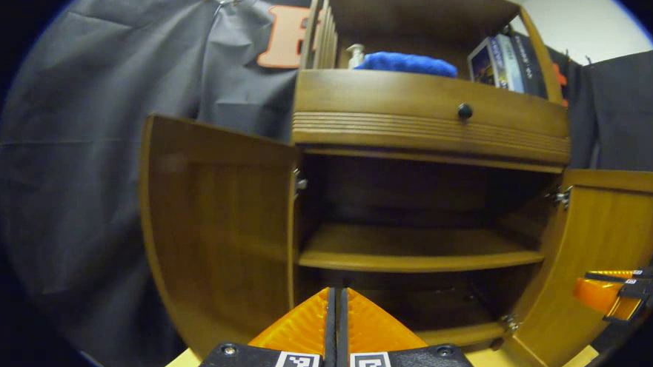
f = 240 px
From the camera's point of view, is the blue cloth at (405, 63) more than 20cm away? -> yes
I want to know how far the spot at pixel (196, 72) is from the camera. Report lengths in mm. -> 510
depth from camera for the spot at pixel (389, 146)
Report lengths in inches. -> 10.9
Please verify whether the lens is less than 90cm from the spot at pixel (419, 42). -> yes
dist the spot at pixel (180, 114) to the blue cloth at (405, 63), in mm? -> 543
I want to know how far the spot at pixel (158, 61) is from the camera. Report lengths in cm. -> 45.3
